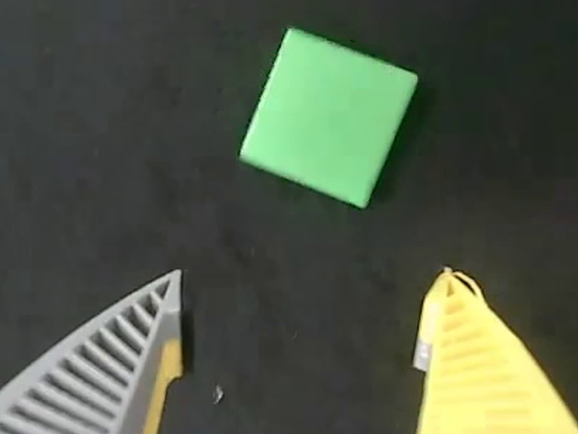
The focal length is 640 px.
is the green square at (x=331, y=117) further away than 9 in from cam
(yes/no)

no

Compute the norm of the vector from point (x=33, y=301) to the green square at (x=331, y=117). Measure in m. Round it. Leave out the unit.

0.10

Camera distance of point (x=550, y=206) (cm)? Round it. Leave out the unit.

17

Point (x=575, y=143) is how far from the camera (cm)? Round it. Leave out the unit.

16

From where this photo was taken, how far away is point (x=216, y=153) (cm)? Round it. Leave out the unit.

17

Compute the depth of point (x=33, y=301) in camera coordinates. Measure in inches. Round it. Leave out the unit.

7

